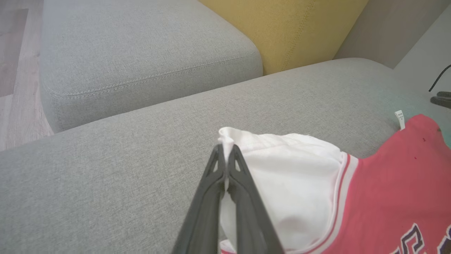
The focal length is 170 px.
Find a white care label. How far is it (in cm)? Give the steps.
Position in the image: (398, 113)
Opposite edges: (398, 110), (404, 128)
Apparent size = √((404 − 398)² + (128 − 110)²) = 19 px
Physical size ≈ 3.2 cm
Distance from the camera = focal length × physical size ÷ apparent size = 170 × 3.2 ÷ 19 = 28.6 cm
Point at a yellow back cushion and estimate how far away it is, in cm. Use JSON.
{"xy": [296, 29], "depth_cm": 46.5}
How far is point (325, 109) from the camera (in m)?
0.287
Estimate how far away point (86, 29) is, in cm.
39.8
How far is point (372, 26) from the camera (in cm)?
54.3
